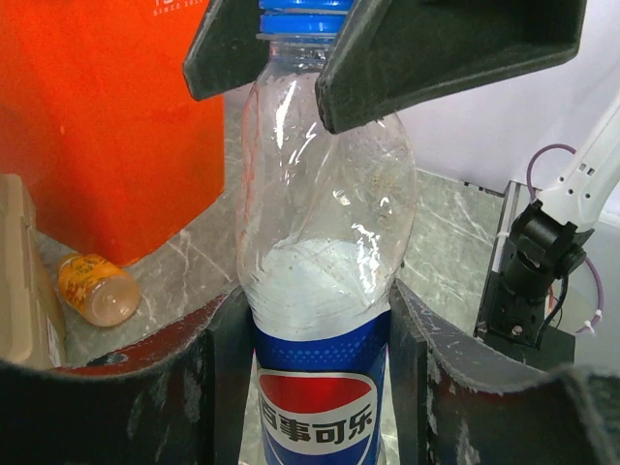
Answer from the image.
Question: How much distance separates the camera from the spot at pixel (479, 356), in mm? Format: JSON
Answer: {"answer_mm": 77}

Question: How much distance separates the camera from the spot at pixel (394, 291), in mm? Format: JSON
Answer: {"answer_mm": 123}

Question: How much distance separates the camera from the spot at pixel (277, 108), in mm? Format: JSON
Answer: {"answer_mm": 104}

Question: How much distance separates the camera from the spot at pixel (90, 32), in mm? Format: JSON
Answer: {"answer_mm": 386}

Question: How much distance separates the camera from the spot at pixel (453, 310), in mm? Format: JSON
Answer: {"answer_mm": 559}

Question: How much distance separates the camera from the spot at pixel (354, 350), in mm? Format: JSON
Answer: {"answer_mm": 123}

